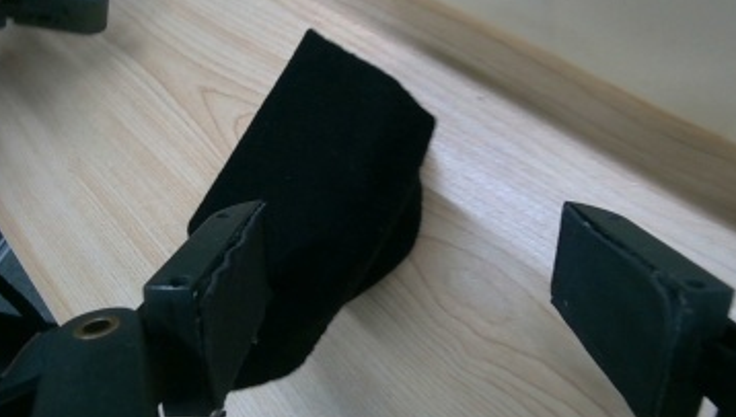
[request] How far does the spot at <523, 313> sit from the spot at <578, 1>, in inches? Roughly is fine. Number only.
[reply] 4
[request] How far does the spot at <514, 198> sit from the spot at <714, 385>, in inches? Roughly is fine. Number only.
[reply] 4
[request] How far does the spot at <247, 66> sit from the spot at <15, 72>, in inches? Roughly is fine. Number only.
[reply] 7
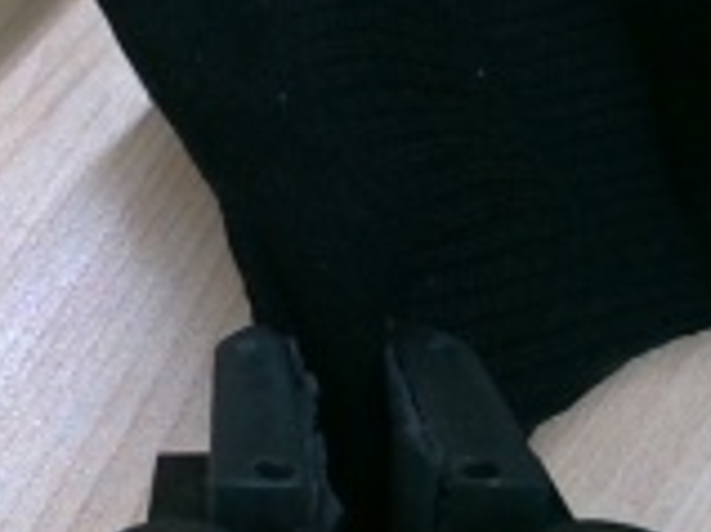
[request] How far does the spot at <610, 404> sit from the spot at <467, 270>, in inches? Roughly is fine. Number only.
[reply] 2
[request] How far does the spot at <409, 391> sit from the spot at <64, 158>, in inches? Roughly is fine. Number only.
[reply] 4
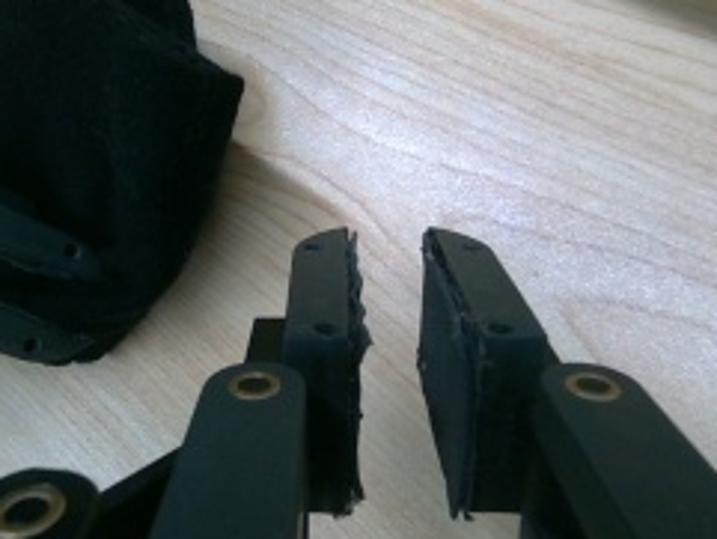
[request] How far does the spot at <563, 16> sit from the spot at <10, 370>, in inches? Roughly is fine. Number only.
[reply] 6
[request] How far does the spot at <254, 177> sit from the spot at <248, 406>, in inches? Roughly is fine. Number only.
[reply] 4
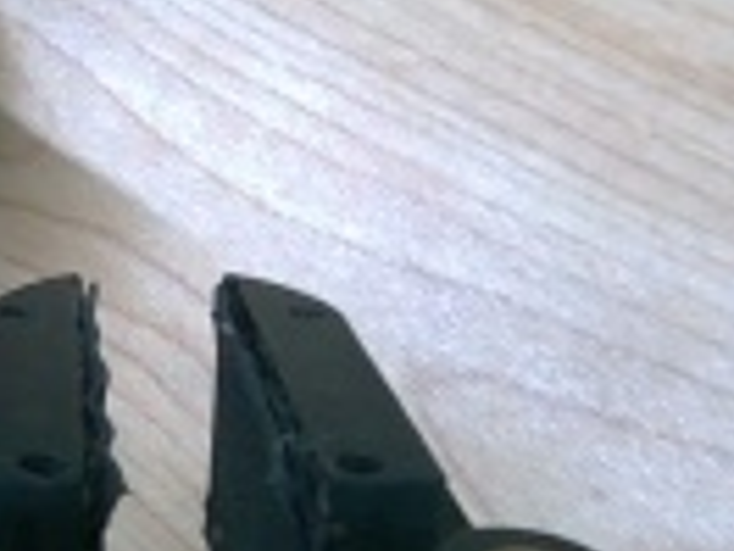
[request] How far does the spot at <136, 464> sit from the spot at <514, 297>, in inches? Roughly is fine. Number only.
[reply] 2
